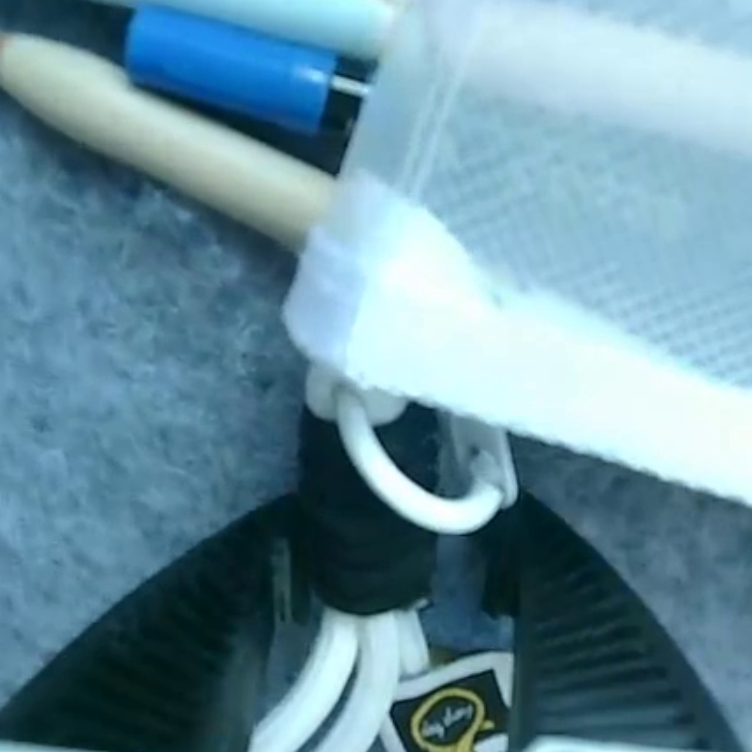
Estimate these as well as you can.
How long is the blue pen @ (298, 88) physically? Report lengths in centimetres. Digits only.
3.0
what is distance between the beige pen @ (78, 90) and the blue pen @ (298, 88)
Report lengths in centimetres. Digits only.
2.9
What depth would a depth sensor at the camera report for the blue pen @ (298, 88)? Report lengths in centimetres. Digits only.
9.7
